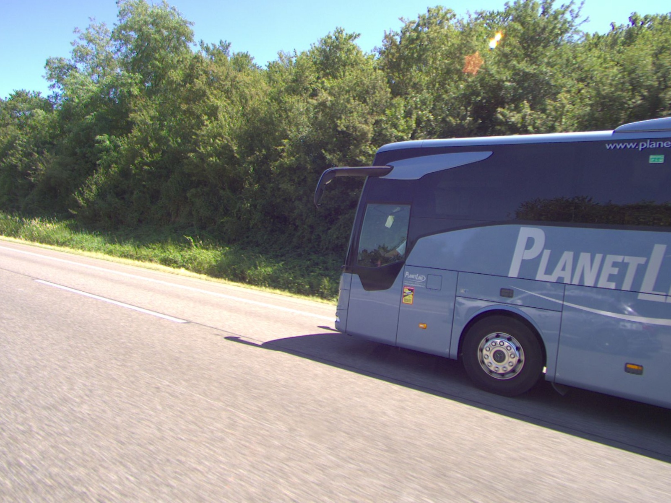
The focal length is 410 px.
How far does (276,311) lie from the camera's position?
1089 centimetres

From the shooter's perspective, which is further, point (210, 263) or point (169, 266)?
point (169, 266)

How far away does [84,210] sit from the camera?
32.2 metres

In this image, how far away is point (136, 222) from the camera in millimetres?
30650

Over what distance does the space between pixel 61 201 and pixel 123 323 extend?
3632cm

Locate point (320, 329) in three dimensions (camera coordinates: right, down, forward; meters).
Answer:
(-0.31, 1.61, 8.89)

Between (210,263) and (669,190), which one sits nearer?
(669,190)

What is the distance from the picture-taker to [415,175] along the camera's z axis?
6.13 m

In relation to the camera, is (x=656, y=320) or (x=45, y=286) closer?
(x=656, y=320)

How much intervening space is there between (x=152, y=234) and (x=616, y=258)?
1138 inches

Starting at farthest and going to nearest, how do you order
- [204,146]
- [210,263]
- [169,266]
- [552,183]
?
[204,146], [169,266], [210,263], [552,183]

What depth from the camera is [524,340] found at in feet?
19.1

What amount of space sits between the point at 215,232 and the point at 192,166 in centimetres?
440

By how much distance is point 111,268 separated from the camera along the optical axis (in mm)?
18157

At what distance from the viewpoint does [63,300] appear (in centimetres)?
866

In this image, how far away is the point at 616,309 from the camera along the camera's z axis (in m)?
4.70

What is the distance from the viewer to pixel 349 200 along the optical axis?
2093cm

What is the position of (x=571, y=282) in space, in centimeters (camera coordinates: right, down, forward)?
(290, 36, 496)

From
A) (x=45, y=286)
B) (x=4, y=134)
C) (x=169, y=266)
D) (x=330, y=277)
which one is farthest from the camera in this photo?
(x=4, y=134)

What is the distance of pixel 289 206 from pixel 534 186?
17843mm

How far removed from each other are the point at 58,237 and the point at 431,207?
105ft

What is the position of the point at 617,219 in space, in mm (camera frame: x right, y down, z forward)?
(3338, -368, 4761)

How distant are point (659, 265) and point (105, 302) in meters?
9.78
